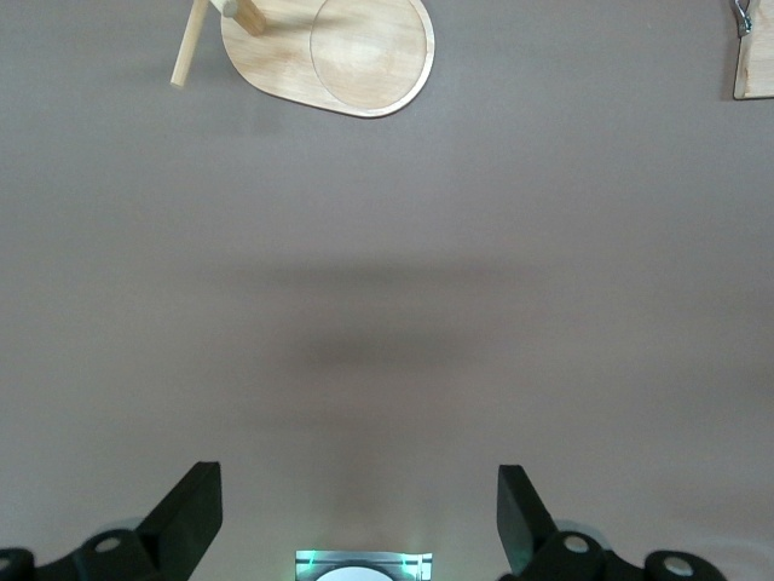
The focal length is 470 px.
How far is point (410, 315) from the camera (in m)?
0.568
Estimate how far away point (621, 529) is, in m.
0.662
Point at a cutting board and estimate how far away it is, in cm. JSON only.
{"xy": [347, 57], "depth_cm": 48.0}
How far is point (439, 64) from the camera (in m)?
0.489
